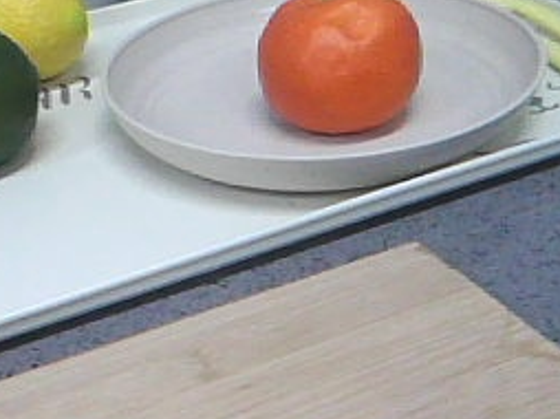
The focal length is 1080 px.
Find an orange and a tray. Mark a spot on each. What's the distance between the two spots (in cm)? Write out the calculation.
Orange: pixel (340, 45), depth ≈ 43.9 cm
Tray: pixel (91, 226), depth ≈ 43.4 cm
Offset across the image ≈ 12.5 cm
Depth offset = 43.9 − 43.4 = 0.5 cm
Total distance = √(offset across the image² + depth offset²) = √(12.5² + 0.5²) = 12.5 cm
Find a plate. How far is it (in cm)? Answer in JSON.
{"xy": [184, 82], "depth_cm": 54.3}
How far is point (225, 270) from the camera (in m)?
0.40
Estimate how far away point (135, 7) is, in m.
0.61
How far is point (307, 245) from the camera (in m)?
0.41
